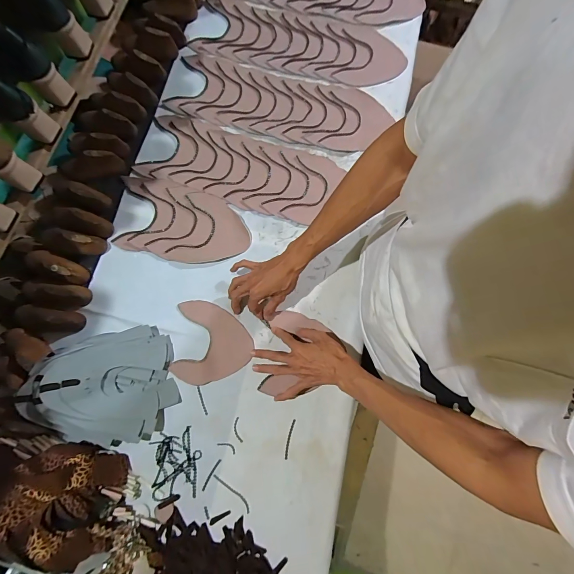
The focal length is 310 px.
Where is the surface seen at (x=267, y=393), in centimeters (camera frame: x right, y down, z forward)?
(-3.8, 20.8, 60.0)

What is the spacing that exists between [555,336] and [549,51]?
16.5 centimetres

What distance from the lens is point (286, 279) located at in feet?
1.765

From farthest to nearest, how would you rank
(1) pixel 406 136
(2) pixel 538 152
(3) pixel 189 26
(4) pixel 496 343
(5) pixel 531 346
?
(3) pixel 189 26, (1) pixel 406 136, (4) pixel 496 343, (5) pixel 531 346, (2) pixel 538 152

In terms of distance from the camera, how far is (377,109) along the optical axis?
0.718 meters

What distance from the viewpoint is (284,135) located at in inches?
28.01

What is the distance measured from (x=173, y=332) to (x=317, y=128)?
21.89 inches

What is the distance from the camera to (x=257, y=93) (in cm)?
73.3

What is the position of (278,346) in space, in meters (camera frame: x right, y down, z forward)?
(-0.017, 0.119, 0.618)

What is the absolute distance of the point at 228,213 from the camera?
67.7cm

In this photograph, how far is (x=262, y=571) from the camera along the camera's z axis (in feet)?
1.758

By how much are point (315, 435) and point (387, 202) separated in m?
0.434

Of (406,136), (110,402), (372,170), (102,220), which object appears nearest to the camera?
(406,136)

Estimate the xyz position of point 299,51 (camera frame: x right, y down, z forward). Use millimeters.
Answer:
(30, -576, 754)

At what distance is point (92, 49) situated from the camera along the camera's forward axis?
2.107ft

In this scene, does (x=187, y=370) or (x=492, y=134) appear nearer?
(x=492, y=134)

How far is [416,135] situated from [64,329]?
2.286 ft

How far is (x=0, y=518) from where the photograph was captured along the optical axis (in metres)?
0.491

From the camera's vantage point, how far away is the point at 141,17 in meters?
0.768

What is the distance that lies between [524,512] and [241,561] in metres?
0.482

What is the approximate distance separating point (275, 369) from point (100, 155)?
1.894ft

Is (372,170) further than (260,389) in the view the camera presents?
No

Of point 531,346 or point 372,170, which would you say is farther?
point 372,170
